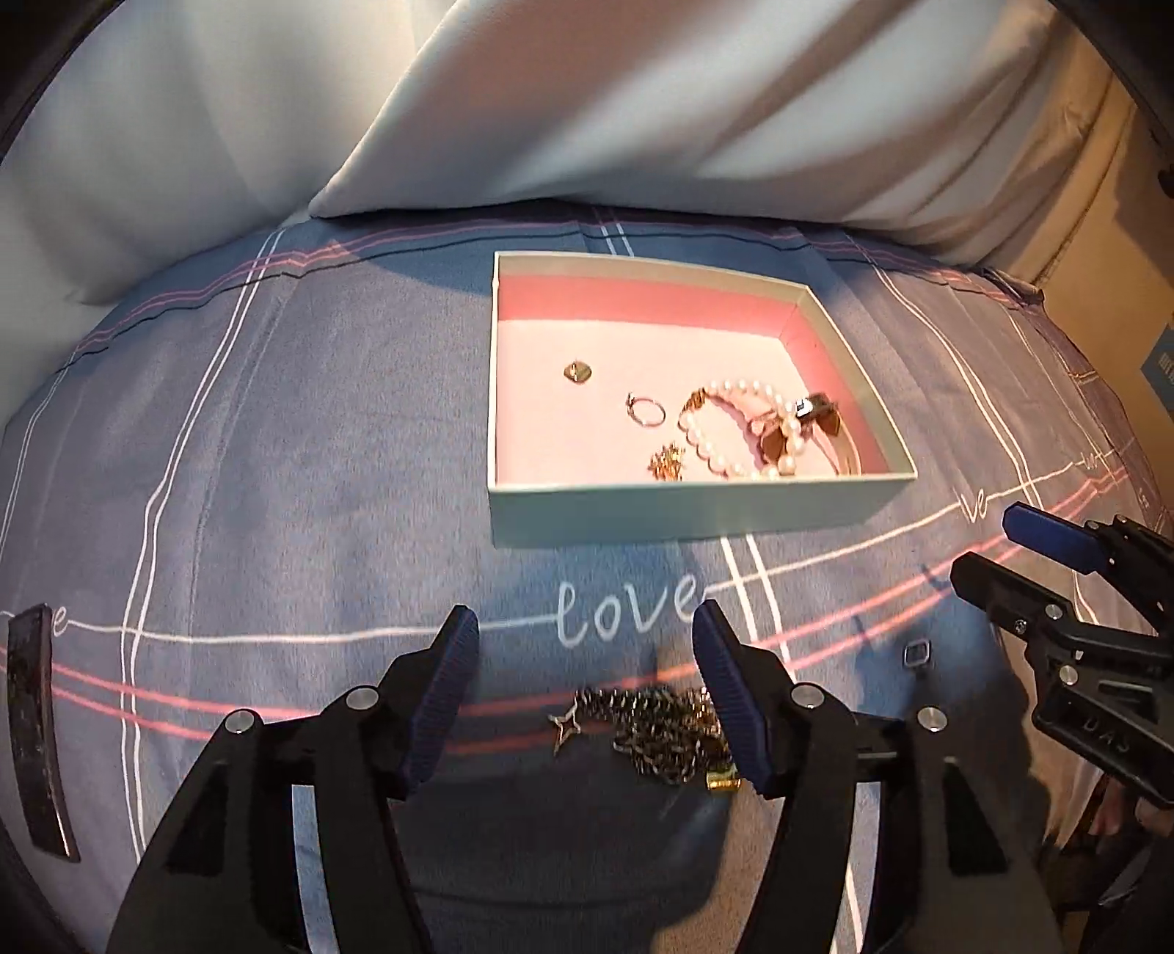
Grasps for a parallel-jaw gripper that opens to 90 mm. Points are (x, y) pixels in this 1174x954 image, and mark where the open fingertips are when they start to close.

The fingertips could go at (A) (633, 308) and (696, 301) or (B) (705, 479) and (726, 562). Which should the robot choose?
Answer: B

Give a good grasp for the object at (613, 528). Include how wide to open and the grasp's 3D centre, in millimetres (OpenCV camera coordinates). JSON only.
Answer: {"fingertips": [[733, 448], [821, 462]], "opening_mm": 51, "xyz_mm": [95, -19, 208]}

